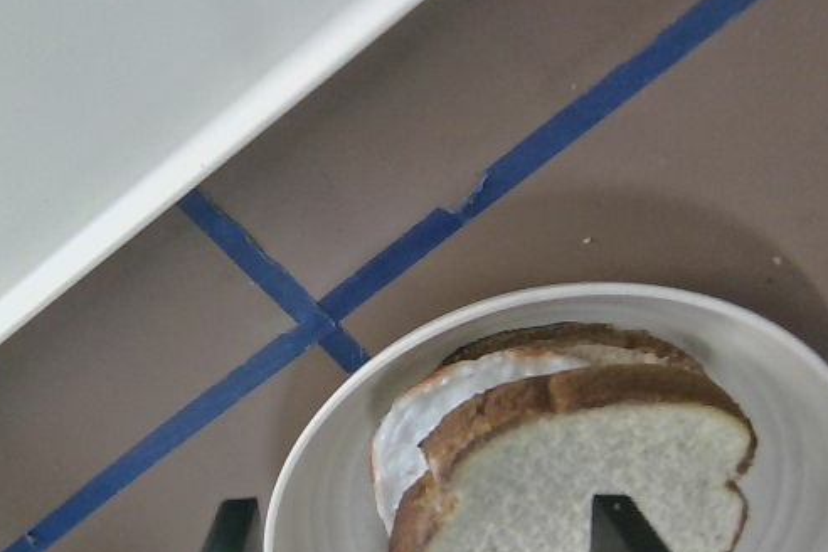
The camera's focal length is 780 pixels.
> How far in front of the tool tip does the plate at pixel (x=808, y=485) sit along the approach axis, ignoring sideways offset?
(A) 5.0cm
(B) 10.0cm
B
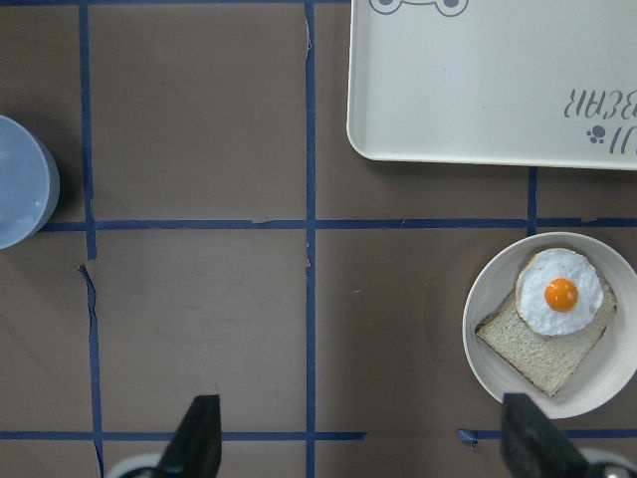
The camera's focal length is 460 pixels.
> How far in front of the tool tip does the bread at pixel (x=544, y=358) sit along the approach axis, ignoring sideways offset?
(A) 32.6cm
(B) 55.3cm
A
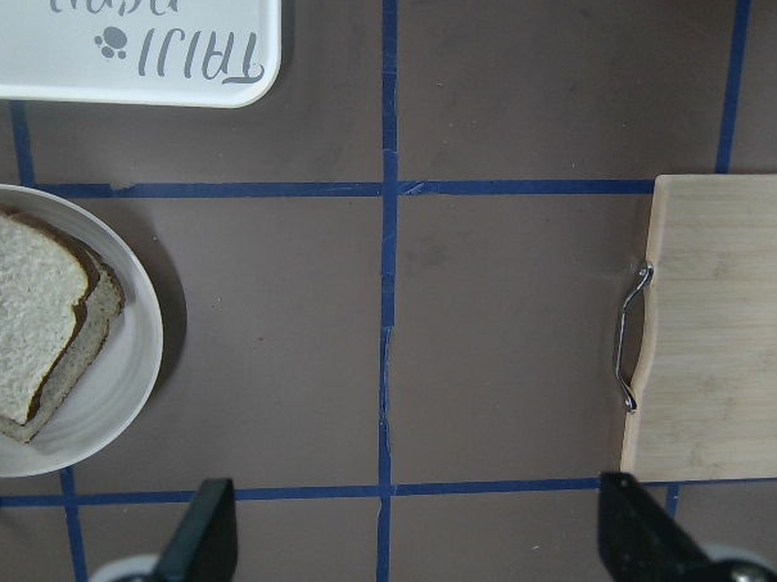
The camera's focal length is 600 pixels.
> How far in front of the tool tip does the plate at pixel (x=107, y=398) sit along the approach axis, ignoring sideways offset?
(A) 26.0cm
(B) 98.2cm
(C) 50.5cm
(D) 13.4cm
A
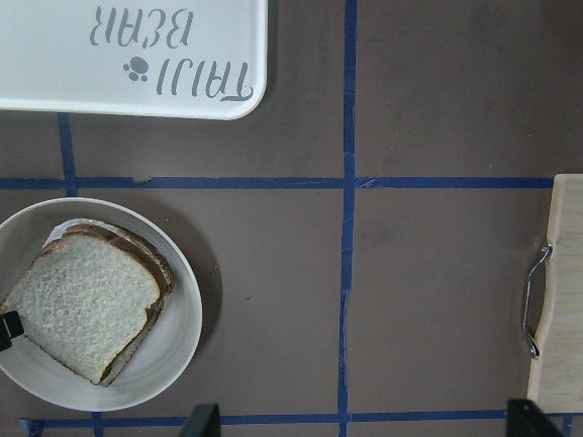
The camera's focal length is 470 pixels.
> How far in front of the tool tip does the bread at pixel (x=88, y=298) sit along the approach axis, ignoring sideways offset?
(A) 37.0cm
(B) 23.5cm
B
